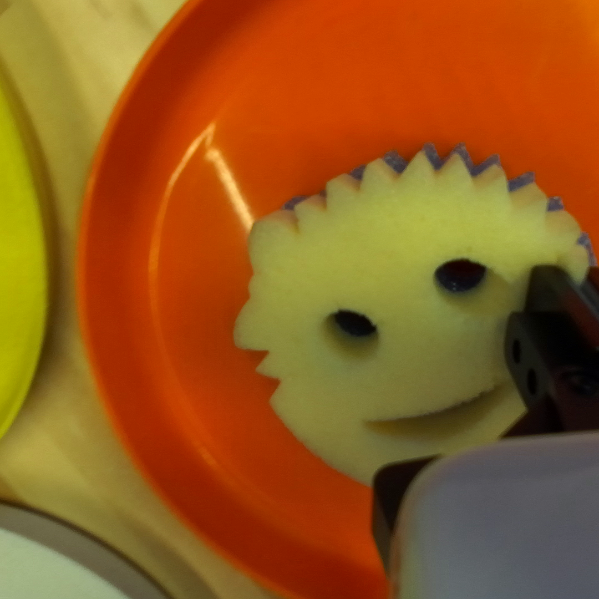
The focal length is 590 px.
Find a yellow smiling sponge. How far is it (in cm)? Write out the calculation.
Position in the image: (394, 258)
Opposite edges: (279, 380), (576, 223)
Apparent size = √((576 − 279)² + (380 − 223)²) = 336 px
True size ≈ 9.3 cm
Distance = focal length × true size / apparent size = 590 × 9.3 / 336 = 16.3 cm
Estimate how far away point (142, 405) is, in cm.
22.4
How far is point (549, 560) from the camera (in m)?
0.07
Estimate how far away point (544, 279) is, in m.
0.14
